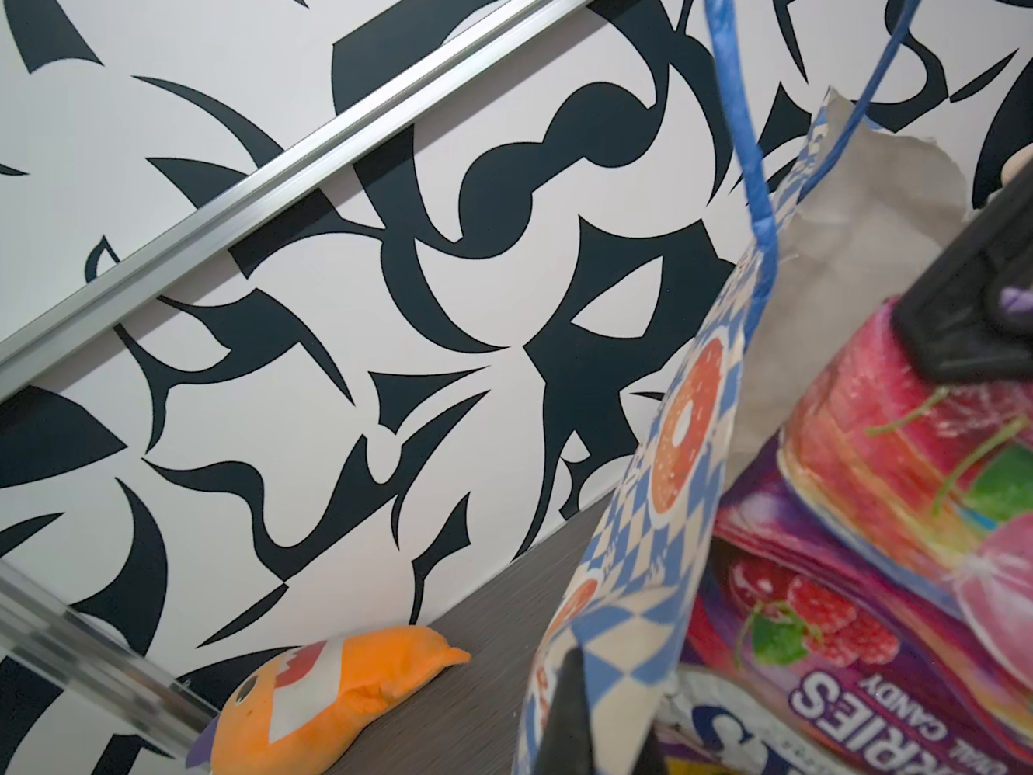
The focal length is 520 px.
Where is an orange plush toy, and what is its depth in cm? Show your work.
Pixel: (297, 712)
Edge pixels: (283, 652), (351, 741)
Size in the image = sqrt((351 - 283)^2 + (741 - 652)^2) = 112 px
Actual size: about 9.5 cm
Distance from the camera = focal length * actual size / size in the image = 520 * 9.5 / 112 = 44.1 cm
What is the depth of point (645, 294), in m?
0.566
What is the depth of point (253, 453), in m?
0.489
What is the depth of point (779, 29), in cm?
52.7
